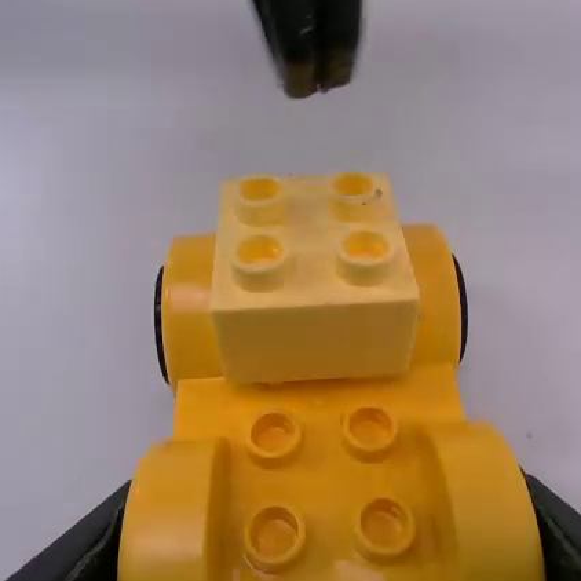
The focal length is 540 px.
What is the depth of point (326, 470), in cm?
8.8
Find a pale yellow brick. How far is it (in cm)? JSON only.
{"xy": [315, 306], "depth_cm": 8.4}
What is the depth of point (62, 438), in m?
0.112
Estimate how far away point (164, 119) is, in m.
0.193
